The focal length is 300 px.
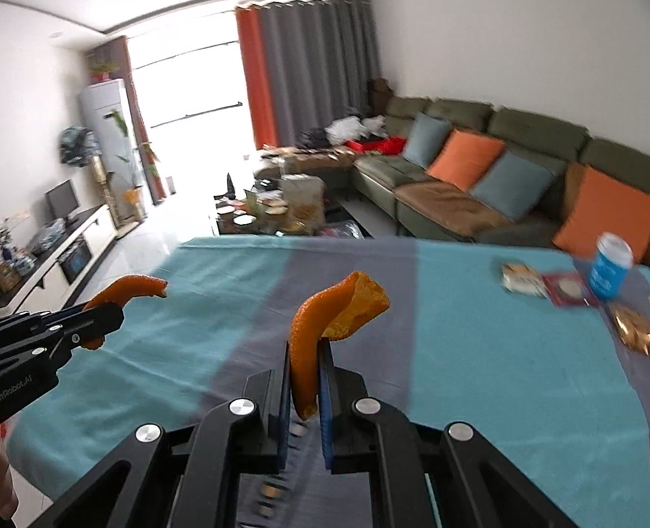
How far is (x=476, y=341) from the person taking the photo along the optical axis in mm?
264

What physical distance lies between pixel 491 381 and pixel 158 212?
3625 mm

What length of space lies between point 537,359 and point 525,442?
94 millimetres

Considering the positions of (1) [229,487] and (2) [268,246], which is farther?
(2) [268,246]

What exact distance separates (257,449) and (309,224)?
1.122 metres

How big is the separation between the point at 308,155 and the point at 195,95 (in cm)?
216.1

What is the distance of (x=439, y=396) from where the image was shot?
21.9 cm

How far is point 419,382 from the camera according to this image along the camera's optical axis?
0.234 m

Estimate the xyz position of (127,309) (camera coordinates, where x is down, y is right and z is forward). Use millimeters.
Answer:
(59, -264, 341)

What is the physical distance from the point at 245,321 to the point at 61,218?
8.659ft

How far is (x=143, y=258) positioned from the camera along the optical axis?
2.164 m

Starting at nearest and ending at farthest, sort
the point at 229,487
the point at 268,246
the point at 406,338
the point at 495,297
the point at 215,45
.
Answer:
the point at 229,487 < the point at 406,338 < the point at 495,297 < the point at 268,246 < the point at 215,45

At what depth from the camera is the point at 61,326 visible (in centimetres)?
11.0

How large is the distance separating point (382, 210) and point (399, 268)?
6.186 ft

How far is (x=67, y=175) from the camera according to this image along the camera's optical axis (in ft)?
6.857

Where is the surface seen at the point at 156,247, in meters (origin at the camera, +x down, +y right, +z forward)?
(-0.154, -1.442, 2.310)

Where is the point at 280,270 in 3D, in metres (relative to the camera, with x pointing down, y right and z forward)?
(0.008, -0.057, 0.392)

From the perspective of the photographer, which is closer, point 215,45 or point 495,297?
point 495,297

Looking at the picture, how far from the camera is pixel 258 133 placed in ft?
11.179

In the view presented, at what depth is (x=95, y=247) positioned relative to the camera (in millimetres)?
2072

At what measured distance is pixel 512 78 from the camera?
146.1 cm

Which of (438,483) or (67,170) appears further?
(67,170)

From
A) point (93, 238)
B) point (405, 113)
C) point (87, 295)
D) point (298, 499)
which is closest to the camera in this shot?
point (298, 499)
